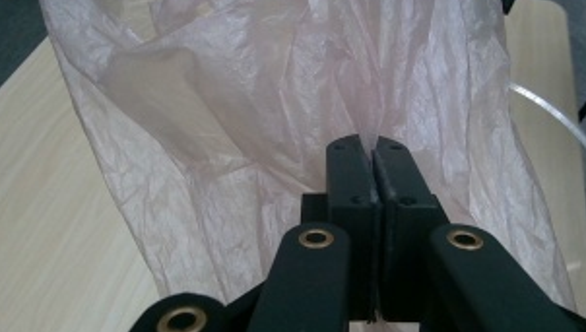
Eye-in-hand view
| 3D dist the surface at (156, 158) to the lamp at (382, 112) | Can't see any lamp |
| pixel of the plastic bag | (284, 74) |
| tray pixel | Not found |
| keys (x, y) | Not visible |
